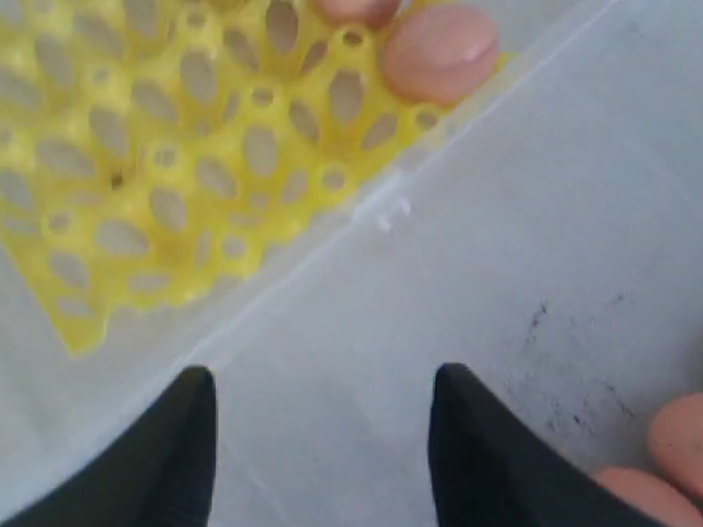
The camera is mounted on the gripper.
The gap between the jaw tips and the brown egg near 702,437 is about 18.8 cm.
